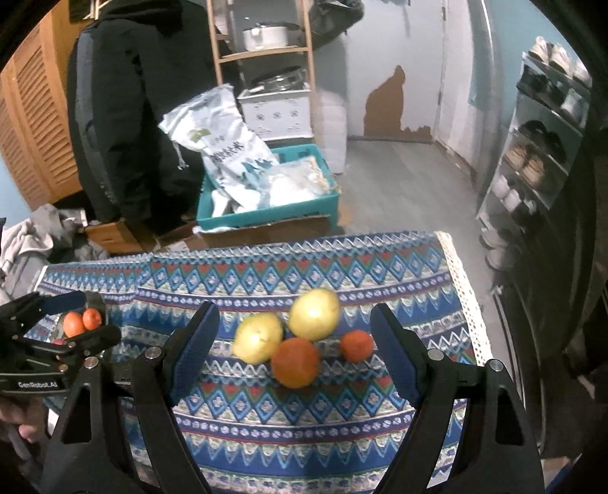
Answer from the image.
Operator: How much farther than the patterned tablecloth @ (342, 266) is the teal crate @ (266, 217) from the camera? No need to be exact.
Robot: 156 millimeters
Operator: What depth does the camera see the large orange @ (295, 362) at? No need to be exact.
Robot: 254 millimeters
Operator: is the surface at (296, 121) nearer to camera compared to the small orange @ (356, 345)
Robot: no
Operator: What's the distance to the surface at (426, 224) from the camera position? No need to be exact.
Robot: 933 millimeters
